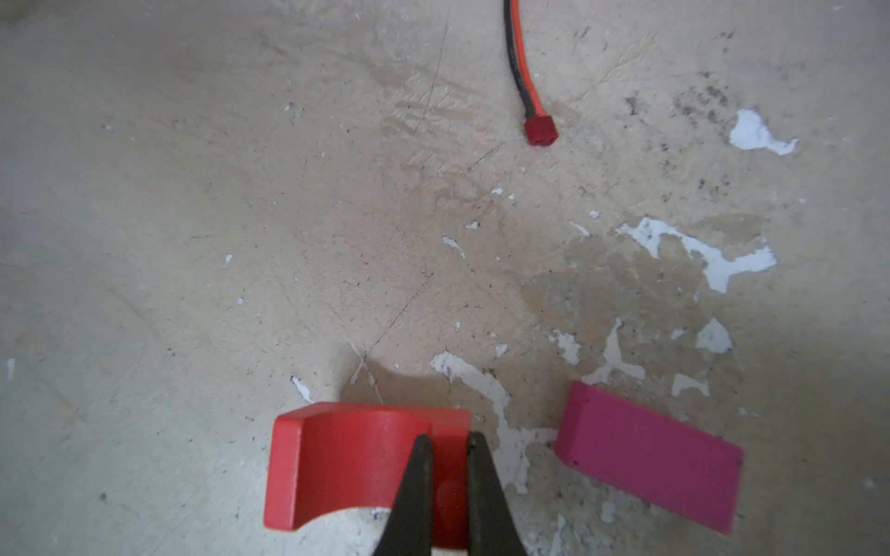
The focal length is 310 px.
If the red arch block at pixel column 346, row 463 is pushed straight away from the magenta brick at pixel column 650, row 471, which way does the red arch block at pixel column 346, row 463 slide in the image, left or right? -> left
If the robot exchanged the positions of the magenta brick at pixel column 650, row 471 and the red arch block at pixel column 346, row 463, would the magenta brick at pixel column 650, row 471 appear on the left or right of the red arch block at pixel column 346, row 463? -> left
